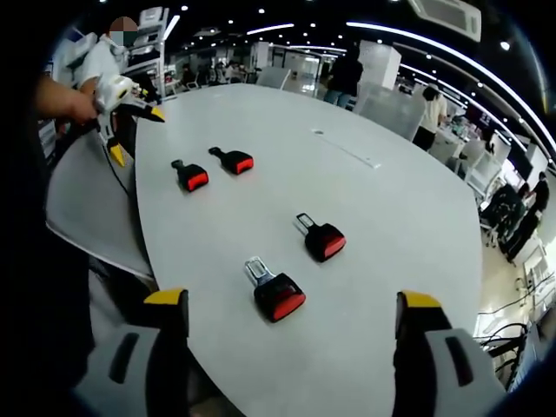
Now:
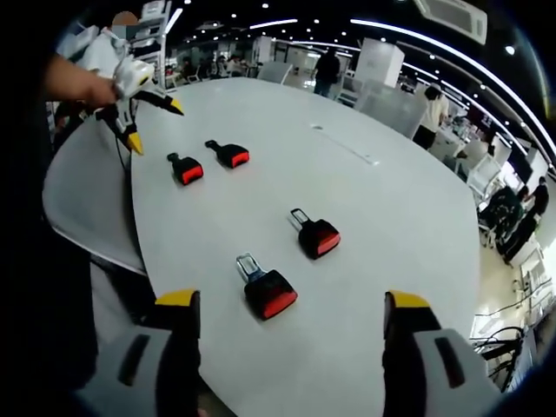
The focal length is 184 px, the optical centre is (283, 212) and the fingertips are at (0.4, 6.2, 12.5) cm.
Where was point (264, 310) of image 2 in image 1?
[273, 312]
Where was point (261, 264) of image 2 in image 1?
[269, 268]
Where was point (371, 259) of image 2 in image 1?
[376, 260]
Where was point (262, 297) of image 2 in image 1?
[271, 300]
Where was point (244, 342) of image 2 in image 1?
[254, 344]
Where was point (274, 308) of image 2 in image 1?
[283, 310]
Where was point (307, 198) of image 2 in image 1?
[311, 203]
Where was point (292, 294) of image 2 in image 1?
[301, 296]
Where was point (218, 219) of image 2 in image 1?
[225, 225]
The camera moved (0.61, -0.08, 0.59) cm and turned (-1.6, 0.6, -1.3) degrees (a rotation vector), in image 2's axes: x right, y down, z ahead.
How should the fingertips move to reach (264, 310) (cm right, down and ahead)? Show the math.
Same point in image 1: (273, 312)
Lens distortion: too large to triangulate
Depth by eye ~ 18.1 cm
Right of the camera ~ -2.1 cm
Down from the camera ~ 10.7 cm
From the fingertips = (right, down, depth) - fingertips = (-2.1, 10.7, 18.1) - (0.4, 6.2, 12.5) = (-2.5, 4.5, 5.6) cm
Would the fingertips close on that exact spot? no
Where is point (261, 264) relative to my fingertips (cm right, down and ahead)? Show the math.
Same point in image 1: (269, 268)
Lens distortion: small
Without the rotation = (269, 268) rotated by (1.6, -0.6, 1.3) degrees = (266, 262)
Disparity in x = 266 - 261 = 5 px, too small to triangulate
Depth by eye ~ 24.2 cm
Right of the camera ~ -3.0 cm
Down from the camera ~ 7.0 cm
From the fingertips = (right, down, depth) - fingertips = (-3.0, 7.0, 24.2) - (0.4, 6.2, 12.5) = (-3.4, 0.8, 11.7) cm
Would the fingertips close on that exact spot? no
